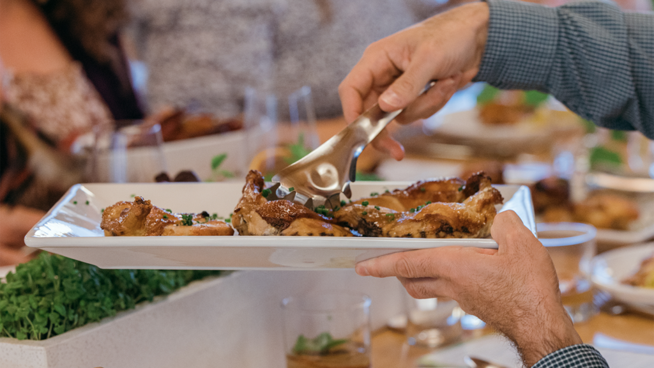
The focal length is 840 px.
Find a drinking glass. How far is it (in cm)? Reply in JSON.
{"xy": [571, 264], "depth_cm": 89.9}
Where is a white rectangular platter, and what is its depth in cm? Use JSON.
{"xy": [221, 252], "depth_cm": 60.3}
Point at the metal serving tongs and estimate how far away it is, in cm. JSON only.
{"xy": [331, 163], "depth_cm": 70.4}
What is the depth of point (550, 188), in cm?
124.6
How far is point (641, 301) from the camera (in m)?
0.91
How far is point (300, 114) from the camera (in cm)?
111.2
